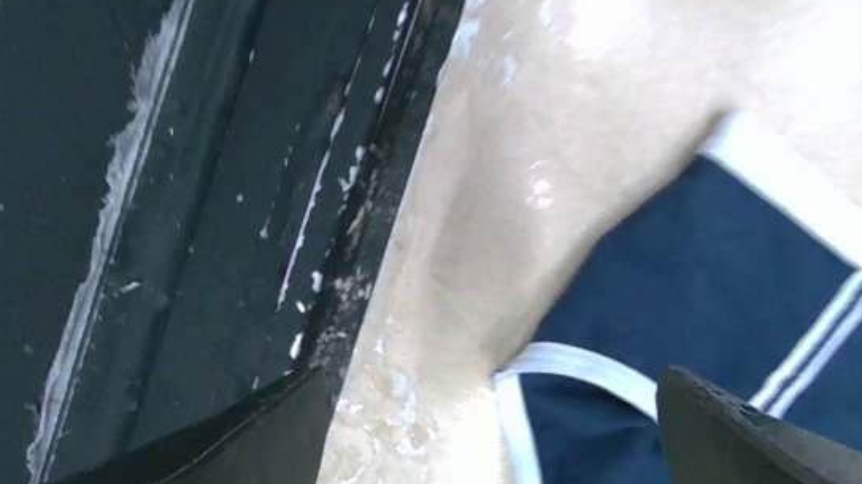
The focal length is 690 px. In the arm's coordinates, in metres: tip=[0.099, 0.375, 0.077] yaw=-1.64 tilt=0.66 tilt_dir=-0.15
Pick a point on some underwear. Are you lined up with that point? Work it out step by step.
Underwear: at (754, 284)
Going straight down, the gripper lands at: (479, 296)
Error right in the picture ≈ 0.085 m
Error up in the picture ≈ 0.004 m
Picture right, in the arm's axes = (cos(yaw), sin(yaw)) = (cos(-1.64), sin(-1.64)) = (-0.069, -0.998)
Picture up, in the arm's axes = (-sin(yaw), cos(yaw)) = (0.998, -0.069)
Move = error right × picture right + error up × picture up = 0.085 × (-0.069, -0.998) + 0.004 × (0.998, -0.069) = (-0.002, -0.085) m
New position = tip + move = (0.099, 0.375) + (-0.002, -0.085) = (0.097, 0.290) m
Distance to move = √((-0.002)² + (-0.085)²) = 0.085 m
Lined up (within 0.02 m)? 0.085 ≥ 0.02, so no
